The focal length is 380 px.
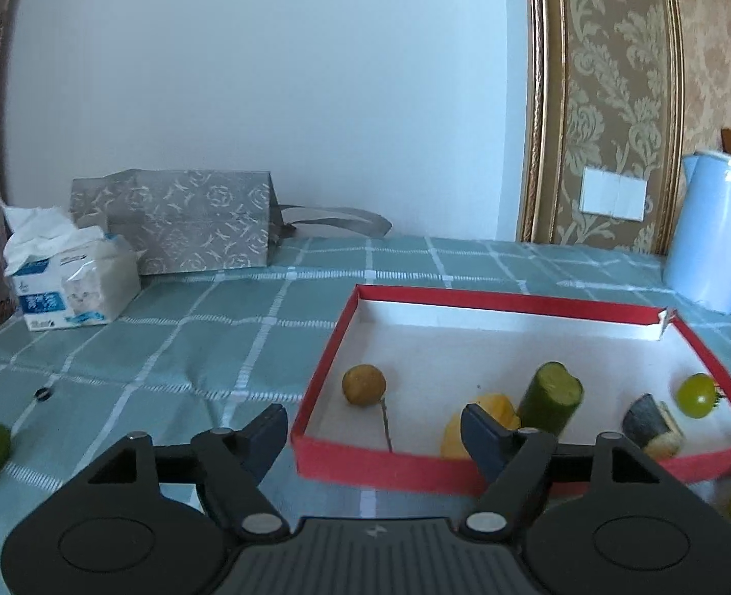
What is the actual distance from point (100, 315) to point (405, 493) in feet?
1.105

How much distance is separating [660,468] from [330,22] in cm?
78.6

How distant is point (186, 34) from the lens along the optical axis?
57.9 centimetres

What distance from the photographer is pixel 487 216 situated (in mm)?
750

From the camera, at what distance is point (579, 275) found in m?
0.470

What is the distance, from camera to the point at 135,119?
25.26 inches

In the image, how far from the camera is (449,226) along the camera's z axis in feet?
2.484

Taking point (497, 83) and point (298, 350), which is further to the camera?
point (497, 83)

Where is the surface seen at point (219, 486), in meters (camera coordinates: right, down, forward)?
(-0.031, 0.039, 0.069)

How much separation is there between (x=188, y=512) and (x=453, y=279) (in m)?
0.403

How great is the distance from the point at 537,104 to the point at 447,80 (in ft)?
0.591

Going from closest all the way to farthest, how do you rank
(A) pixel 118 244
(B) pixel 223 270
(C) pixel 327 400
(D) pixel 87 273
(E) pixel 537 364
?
(C) pixel 327 400 → (E) pixel 537 364 → (D) pixel 87 273 → (A) pixel 118 244 → (B) pixel 223 270

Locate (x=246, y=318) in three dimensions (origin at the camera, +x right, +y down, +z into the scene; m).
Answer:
(-0.112, 0.019, 0.347)

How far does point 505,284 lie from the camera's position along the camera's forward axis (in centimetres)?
42.6

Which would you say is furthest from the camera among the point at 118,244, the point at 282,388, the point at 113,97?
the point at 113,97

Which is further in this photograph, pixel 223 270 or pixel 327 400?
pixel 223 270

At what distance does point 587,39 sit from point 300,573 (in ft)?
2.733

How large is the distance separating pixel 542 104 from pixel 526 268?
327 millimetres

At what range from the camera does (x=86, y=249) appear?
0.307m

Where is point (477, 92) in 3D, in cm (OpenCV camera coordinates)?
(21.4, -40.3, 65.0)

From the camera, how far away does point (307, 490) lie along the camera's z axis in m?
0.178

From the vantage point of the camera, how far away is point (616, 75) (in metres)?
0.539

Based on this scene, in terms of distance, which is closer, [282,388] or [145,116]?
[282,388]
